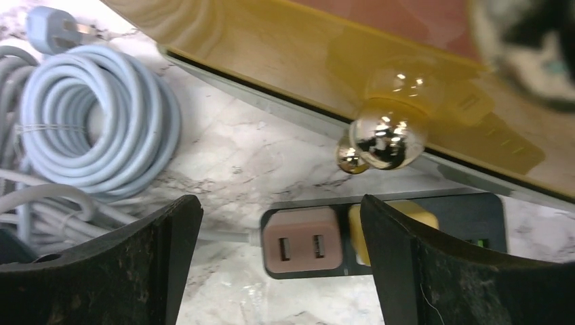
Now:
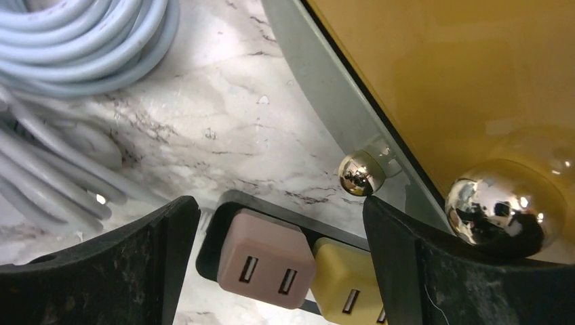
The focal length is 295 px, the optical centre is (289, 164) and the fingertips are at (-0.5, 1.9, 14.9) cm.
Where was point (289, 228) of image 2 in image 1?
[316, 209]
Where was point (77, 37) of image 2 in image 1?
[119, 149]
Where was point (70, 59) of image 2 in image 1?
[121, 165]
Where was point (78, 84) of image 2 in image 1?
[136, 180]
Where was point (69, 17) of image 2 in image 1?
[109, 140]
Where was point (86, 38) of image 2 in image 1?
[124, 147]
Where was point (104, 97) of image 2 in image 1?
[157, 181]
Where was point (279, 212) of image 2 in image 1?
[316, 204]
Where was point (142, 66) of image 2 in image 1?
[168, 147]
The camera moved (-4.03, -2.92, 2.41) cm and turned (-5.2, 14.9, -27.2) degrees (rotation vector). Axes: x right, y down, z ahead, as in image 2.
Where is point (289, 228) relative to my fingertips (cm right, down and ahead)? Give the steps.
Same point in image 1: (316, 209)
Lens distortion: small
Corrected for the turn = (316, 209) rotated by (5.2, -14.9, 27.2) degrees = (224, 173)
Shift in x = 224 - 289 = -65 px
Pixels from centre = 224 - 289 = -65 px
Depth = (focal length · move right - pixels from centre · move ahead) / shift = (295 · (-4.03) - (-65) · 2.41) / (-65) = (-1188.85 - (-156.65)) / (-65) = -1032.2 / (-65) = 15.9 cm
Right of the camera = (x - centre x) · depth / focal length = (289 - 289) · 15.9 / 295 = 0.0 cm
Down from the camera = (y - centre y) · depth / focal length = (228 - 164) · 15.9 / 295 = 3.4 cm
From the fingertips = (right, down, depth) - fingertips = (0.0, 3.4, 15.9) - (-0.5, 1.9, 14.9) = (0.5, 1.5, 1.0) cm
Would closing now pinch that exact spot? maybe
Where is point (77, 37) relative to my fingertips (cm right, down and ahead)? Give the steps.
Same point in image 1: (119, 149)
Lens distortion: small
Corrected for the turn = (119, 149) rotated by (5.2, -14.9, 27.2) degrees = (34, 1)
Shift in x = 34 - 77 = -43 px
Pixels from centre = 34 - 289 = -255 px
Depth = (focal length · move right - pixels from centre · move ahead) / shift = (295 · (-4.03) - (-255) · 2.41) / (-43) = (-1188.85 - (-614.55)) / (-43) = -574.3 / (-43) = 13.4 cm
Right of the camera ≈ -9.8 cm
Down from the camera ≈ -5.8 cm
From the fingertips = (right, down, depth) - fingertips = (-9.8, -5.8, 13.4) - (-0.5, 1.9, 14.9) = (-9.3, -7.7, -1.5) cm
Would closing now pinch that exact spot? no
